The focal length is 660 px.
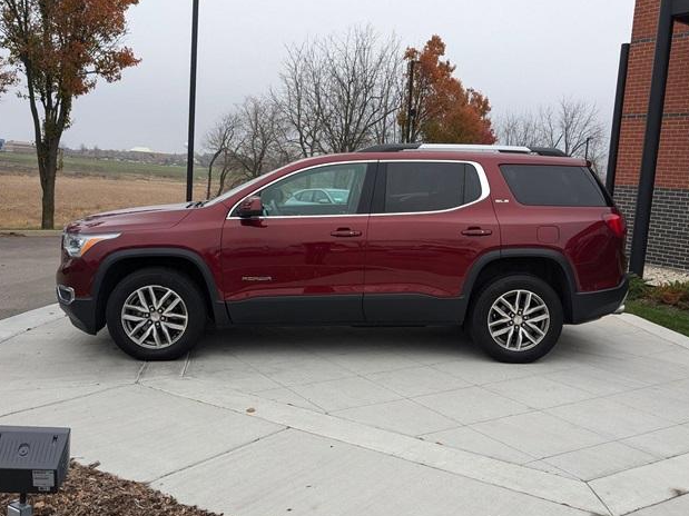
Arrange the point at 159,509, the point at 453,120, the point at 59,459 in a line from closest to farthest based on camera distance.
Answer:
the point at 59,459 → the point at 159,509 → the point at 453,120

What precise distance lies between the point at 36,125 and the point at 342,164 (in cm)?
1626

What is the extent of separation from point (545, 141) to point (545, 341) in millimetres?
40438

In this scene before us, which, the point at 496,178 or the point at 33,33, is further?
the point at 33,33

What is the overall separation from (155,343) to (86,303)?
654mm

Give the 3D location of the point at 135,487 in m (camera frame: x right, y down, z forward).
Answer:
(-1.06, 1.16, 3.34)

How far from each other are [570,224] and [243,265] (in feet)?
9.27

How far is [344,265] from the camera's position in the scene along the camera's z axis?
5.57m

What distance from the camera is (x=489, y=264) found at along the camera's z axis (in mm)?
5747

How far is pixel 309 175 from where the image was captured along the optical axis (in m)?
5.78

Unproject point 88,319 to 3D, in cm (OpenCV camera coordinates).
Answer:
(-213, 51, 550)

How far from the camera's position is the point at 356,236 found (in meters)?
5.57

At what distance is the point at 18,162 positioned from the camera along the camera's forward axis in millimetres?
79447

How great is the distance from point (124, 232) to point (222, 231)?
2.63 ft

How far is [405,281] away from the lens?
563 cm

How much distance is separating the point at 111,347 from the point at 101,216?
120 centimetres

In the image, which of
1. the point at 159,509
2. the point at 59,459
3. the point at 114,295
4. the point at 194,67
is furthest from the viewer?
the point at 194,67

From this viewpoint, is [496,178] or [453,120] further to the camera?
[453,120]

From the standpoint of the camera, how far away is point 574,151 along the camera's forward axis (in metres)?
42.7

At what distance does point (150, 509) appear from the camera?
10.3 ft

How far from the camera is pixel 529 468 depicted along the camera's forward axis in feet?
12.1

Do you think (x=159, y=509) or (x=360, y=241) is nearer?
(x=159, y=509)

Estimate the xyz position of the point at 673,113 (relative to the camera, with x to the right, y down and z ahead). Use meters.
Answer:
(5.81, -2.54, 11.57)
